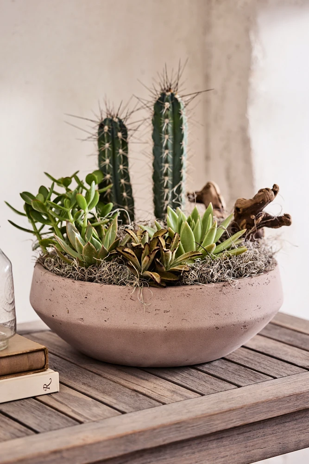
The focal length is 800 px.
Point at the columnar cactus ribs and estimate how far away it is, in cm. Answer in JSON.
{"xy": [169, 152], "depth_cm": 136.7}
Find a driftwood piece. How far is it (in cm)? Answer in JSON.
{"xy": [256, 214], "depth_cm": 128.6}
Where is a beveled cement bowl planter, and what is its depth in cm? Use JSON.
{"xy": [156, 319], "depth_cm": 109.6}
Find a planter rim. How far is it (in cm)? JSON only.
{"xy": [154, 288], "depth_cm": 109.8}
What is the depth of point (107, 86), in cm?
177.9
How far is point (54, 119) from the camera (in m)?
1.714
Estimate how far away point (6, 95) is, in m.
1.632
